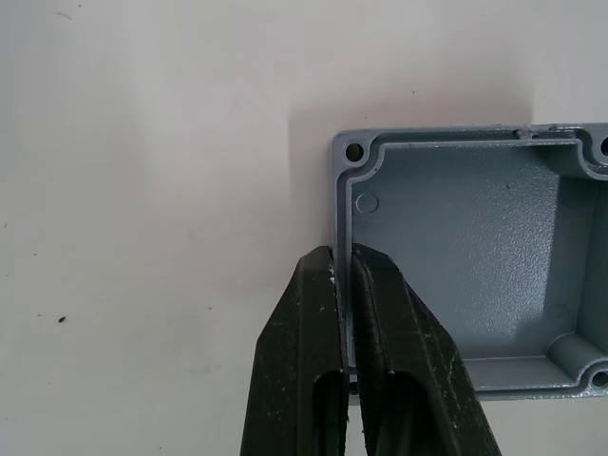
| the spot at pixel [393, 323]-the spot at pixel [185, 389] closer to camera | The spot at pixel [393, 323] |
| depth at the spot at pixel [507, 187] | 97 mm |
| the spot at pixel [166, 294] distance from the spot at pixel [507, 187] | 99 mm |
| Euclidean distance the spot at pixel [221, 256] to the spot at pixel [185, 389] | 45 mm |
